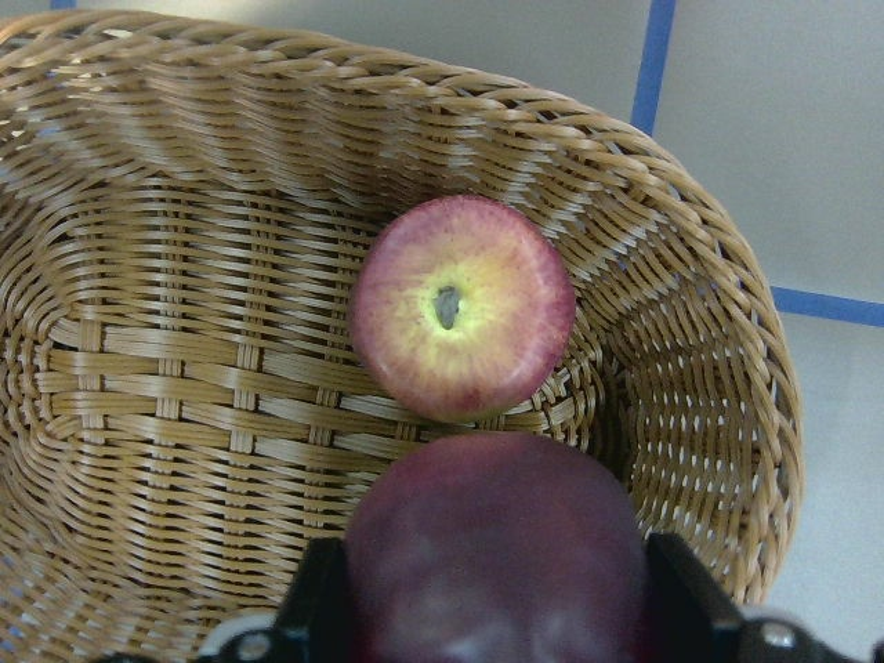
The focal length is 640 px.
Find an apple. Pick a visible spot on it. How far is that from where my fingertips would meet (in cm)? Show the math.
Where the fingertips would meet: pixel (492, 562), depth ≈ 16.0 cm
Apple: pixel (462, 311), depth ≈ 18.7 cm
Ahead = object depth - fingertip depth = 18.7 - 16.0 = 2.7 cm
Right of the fingertips ≈ -0.7 cm
Down from the fingertips ≈ -6.3 cm
Total distance = √(ahead² + right² + down²) = √(2.7² + (-0.7)² + (-6.3)²) = 6.9 cm
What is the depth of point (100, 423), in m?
0.258
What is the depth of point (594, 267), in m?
0.249
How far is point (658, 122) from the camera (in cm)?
27.0
